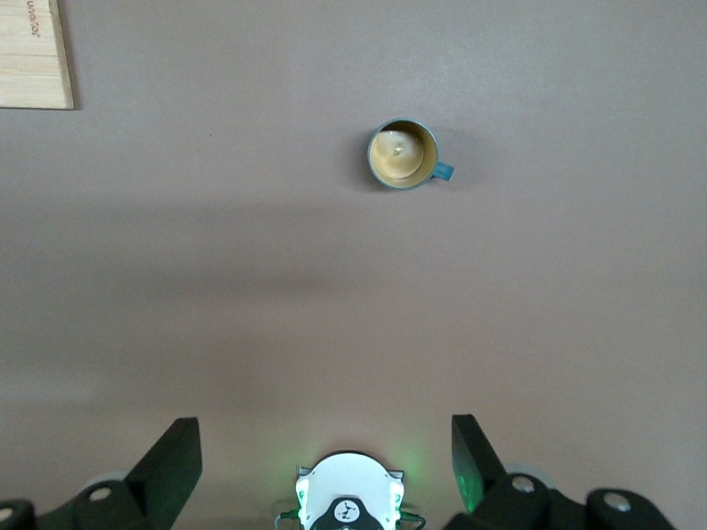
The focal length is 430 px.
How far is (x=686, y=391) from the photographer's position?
0.674 m

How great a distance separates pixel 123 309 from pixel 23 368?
214 mm

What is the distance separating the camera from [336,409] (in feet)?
2.311

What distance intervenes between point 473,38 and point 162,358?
0.652 meters

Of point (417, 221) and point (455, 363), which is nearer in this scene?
point (417, 221)

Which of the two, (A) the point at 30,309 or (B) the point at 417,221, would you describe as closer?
(B) the point at 417,221

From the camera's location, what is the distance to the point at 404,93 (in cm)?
56.0

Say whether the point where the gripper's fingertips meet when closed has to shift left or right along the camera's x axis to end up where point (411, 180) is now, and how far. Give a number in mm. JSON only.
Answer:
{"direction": "right", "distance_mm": 85}

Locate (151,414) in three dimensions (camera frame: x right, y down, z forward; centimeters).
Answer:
(-34.6, 25.0, 71.9)

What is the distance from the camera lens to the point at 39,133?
1.931 ft

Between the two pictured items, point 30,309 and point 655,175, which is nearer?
point 655,175

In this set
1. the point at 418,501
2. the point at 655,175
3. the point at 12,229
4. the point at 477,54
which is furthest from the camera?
the point at 418,501

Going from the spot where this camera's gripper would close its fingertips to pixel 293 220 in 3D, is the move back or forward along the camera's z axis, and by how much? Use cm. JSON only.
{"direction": "forward", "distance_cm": 45.0}

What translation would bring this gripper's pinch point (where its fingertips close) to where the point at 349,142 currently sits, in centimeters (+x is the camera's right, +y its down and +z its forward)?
(0.2, -22.8, 41.7)

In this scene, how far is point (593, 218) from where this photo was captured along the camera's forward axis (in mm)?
599

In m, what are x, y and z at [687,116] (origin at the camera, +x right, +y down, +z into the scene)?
(0.435, -0.198, 0.556)

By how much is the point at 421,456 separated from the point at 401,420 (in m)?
0.082

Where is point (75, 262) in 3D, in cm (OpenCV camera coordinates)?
(-42.5, -0.7, 64.2)

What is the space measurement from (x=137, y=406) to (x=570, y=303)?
718 mm

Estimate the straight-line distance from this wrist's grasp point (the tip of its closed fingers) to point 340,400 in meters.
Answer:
0.558

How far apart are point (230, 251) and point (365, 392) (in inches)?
12.17

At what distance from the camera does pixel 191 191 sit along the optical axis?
0.607 meters

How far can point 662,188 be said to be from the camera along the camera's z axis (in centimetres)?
58.4

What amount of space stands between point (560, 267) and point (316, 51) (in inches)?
17.87

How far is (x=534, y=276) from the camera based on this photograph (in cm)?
62.7

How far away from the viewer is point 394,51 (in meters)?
0.546

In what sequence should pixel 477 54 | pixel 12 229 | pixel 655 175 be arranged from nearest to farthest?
1. pixel 477 54
2. pixel 655 175
3. pixel 12 229
